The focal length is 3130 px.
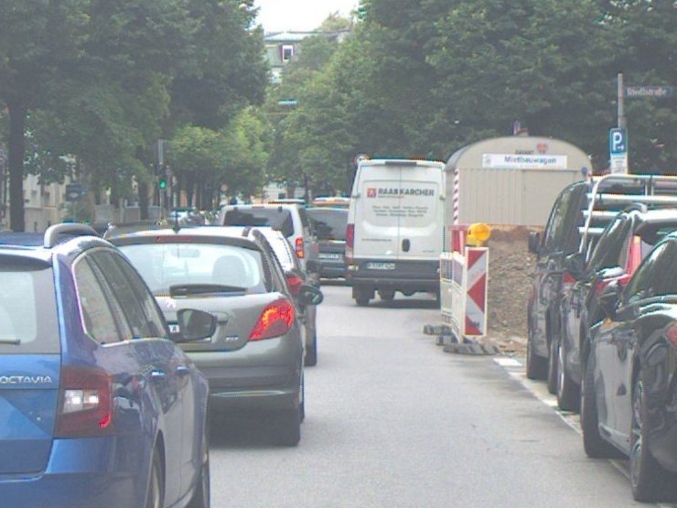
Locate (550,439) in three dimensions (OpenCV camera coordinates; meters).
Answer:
(1.45, 1.27, 21.72)

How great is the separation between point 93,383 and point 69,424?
30cm

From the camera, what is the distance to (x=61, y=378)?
11.0 metres

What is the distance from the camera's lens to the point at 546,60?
61.1 meters

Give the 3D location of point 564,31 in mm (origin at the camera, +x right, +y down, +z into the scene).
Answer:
(4383, -4283, 61279)

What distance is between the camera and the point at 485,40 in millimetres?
61249

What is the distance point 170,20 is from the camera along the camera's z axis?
59035mm

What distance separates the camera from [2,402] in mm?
10971

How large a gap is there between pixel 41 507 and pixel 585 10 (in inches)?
2008

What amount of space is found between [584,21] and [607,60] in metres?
0.93

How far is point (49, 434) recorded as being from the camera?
11.0 meters

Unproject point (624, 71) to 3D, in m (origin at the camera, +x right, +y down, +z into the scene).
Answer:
(5.64, -3.57, 62.49)

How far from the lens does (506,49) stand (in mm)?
61006

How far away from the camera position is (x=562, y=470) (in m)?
19.3

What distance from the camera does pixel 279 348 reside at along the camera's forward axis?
20.3m
